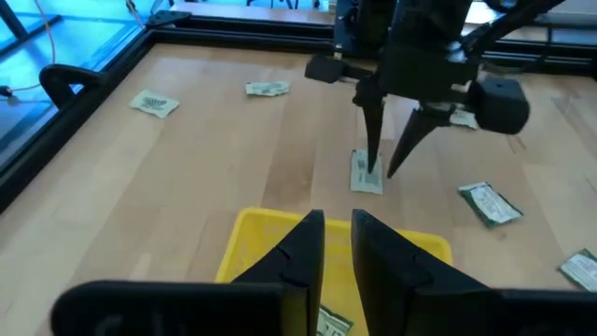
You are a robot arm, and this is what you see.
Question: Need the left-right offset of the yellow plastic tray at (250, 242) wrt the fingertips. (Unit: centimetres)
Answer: 5 cm left

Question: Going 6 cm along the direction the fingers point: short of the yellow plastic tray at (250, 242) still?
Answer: yes

